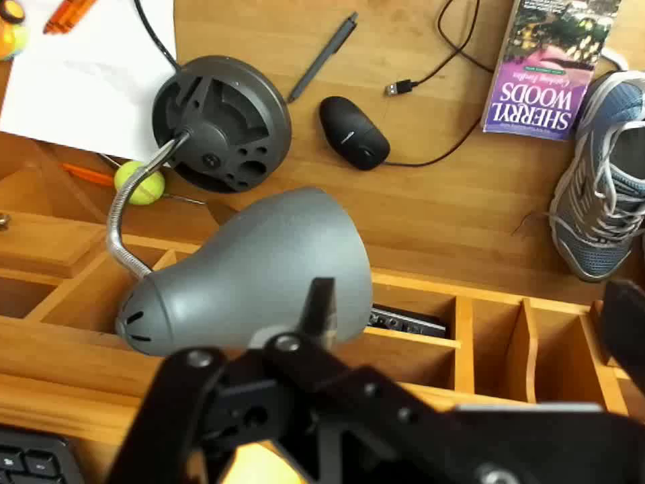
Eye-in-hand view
Question: Depth estimate for the black keyboard, please.
Options: 160 millimetres | 724 millimetres | 340 millimetres
Answer: 340 millimetres

Question: Before I do anything, I need to know how wide the mouse is.
Options: 18 millimetres | 60 millimetres | 33 millimetres
Answer: 60 millimetres

Question: If you measured the mouse with a tape, what would you get along its longest side?
Options: 217 millimetres | 107 millimetres
Answer: 107 millimetres

Question: Can you tell how far the mouse is from the camera?
Options: 342 millimetres | 617 millimetres | 2003 millimetres | 1112 millimetres
Answer: 617 millimetres

